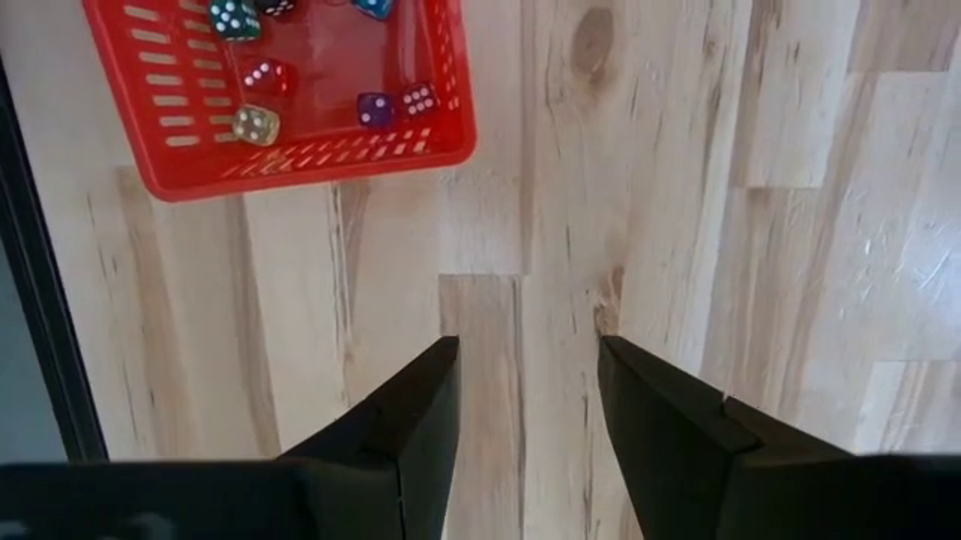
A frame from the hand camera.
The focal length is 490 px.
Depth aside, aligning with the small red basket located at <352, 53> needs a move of 3 in left and 3 in up.
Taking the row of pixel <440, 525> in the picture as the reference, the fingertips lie above it.
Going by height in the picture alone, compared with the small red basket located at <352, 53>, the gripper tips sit lower.
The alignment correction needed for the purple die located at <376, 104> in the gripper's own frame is 2 in left and 2 in up.
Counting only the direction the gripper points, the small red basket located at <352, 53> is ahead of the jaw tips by 5 in.
